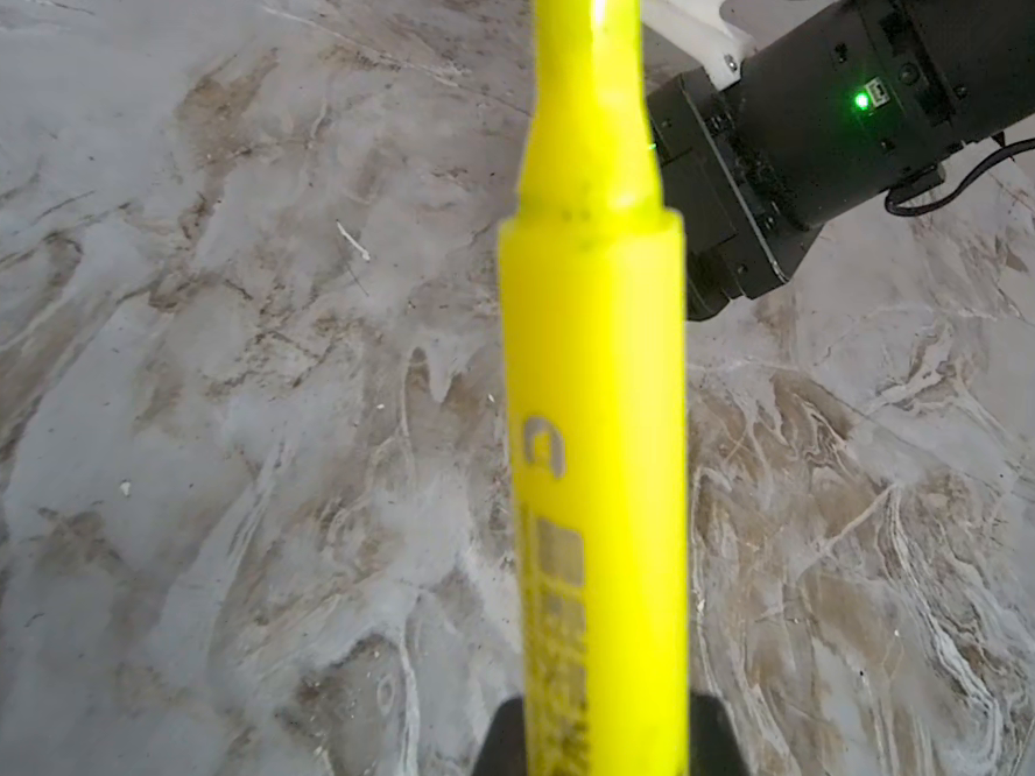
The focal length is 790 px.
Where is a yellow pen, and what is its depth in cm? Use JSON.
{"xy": [592, 235], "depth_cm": 5.7}
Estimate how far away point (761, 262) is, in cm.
23.0
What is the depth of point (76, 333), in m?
0.238
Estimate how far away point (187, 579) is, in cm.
21.9
